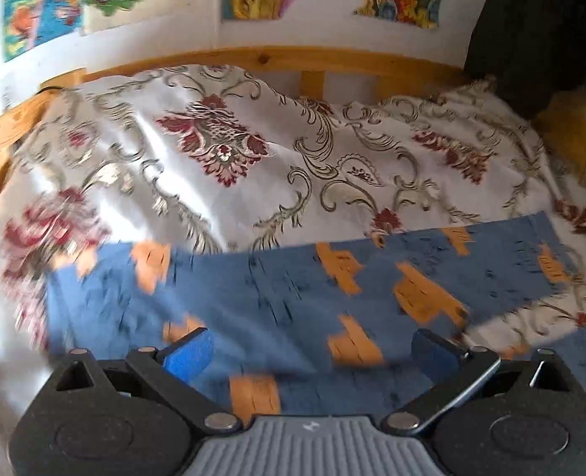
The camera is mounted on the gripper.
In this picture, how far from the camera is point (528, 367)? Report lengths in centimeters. 6.5cm.
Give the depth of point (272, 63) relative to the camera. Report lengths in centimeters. 56.1cm.
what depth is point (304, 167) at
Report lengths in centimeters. 38.7cm.
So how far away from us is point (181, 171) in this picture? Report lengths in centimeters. 34.7cm.
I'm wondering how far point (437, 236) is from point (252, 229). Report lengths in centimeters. 24.1cm.
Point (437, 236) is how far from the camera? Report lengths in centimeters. 38.5cm.
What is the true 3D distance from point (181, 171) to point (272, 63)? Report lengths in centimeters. 35.8cm.
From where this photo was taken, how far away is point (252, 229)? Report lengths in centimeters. 35.8cm.
